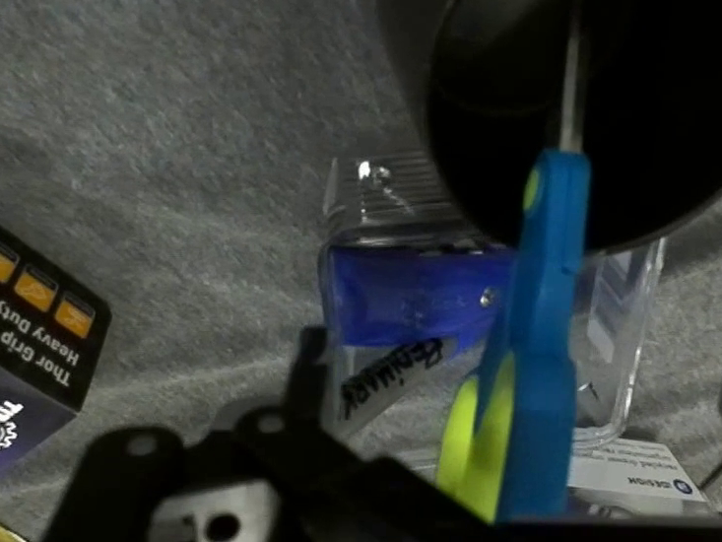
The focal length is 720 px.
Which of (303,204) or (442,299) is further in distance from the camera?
(303,204)

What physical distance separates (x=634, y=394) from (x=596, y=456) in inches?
1.54

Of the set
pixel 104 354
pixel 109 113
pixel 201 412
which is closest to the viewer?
pixel 109 113

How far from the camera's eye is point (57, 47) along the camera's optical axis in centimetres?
24.1

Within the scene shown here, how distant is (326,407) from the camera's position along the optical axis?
12.8 centimetres

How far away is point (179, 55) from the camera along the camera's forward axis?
246mm

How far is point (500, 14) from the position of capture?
0.721 ft

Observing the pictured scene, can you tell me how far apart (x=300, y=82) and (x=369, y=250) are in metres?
0.077

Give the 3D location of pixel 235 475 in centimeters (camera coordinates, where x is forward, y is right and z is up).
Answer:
(11.2, -1.9, -3.1)

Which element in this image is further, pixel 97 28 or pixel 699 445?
pixel 699 445

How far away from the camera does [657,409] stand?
36.2 cm

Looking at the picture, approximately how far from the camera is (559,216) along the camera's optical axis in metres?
0.152

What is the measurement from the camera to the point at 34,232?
0.918ft

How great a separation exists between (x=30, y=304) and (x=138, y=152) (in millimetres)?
67

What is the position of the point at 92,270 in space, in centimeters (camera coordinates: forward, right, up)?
(29.1, -10.5, 0.0)

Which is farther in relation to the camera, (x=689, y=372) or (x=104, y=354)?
(x=689, y=372)

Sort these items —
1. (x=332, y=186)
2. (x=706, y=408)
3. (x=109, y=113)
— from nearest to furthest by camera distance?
(x=109, y=113) → (x=332, y=186) → (x=706, y=408)

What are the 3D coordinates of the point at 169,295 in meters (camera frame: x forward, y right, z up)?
(0.301, -0.078, -0.010)

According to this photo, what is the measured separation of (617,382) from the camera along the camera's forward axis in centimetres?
24.9

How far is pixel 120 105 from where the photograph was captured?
0.835ft

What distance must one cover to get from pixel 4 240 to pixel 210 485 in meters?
0.200

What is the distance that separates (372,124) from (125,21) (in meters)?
0.088

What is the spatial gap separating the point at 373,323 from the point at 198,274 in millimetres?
107
